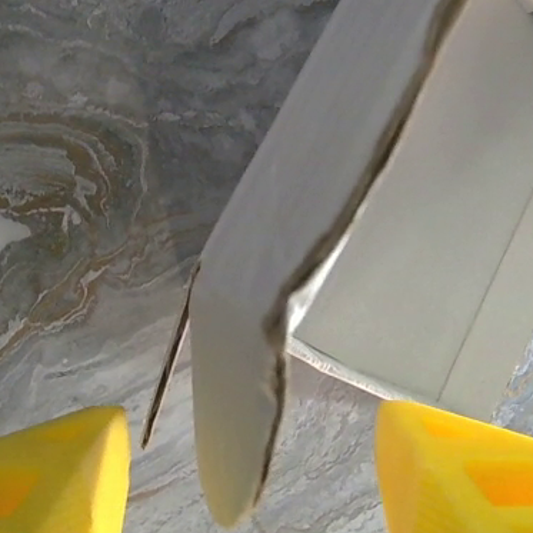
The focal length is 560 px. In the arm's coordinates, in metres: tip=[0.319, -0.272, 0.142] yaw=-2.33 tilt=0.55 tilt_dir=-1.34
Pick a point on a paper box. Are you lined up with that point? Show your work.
Paper box: at (392, 237)
Spot straight below the gripper: (142, 319)
Offset right in the image: about 0.110 m
Offset up in the image: about 0.031 m
Image right, in the arm's axes = (cos(yaw), sin(yaw)) = (cos(-2.33), sin(-2.33)) = (-0.688, -0.725)
Image up, in the arm's axes = (-sin(yaw), cos(yaw)) = (0.725, -0.688)
Move = offset right * image right + offset up * image up = 0.110 * (-0.688, -0.725) + 0.031 * (0.725, -0.688) = (-0.053, -0.101) m
New position = tip + move = (0.319, -0.272) + (-0.053, -0.101) = (0.266, -0.373) m
Length of the move = sqrt((-0.053)^2 + (-0.101)^2) = 0.114 m
Lined up (within 0.02 m)? 0.114 >= 0.02, so no
